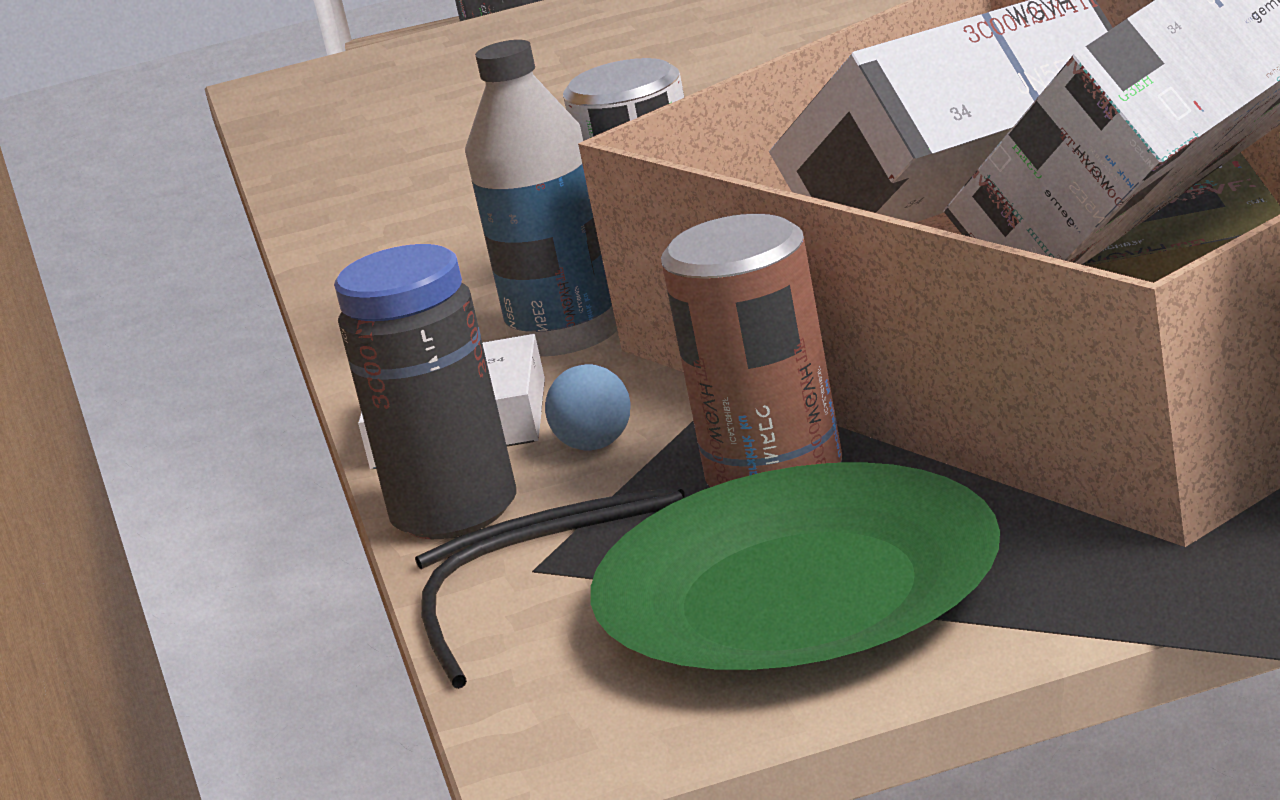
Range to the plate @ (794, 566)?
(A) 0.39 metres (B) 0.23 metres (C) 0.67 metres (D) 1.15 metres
(D) 1.15 metres
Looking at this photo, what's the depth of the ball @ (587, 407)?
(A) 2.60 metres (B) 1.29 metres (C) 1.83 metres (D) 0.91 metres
(B) 1.29 metres
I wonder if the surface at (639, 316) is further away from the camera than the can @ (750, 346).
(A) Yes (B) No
(A) Yes
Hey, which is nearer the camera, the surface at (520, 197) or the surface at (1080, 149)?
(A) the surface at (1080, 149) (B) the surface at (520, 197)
(A) the surface at (1080, 149)
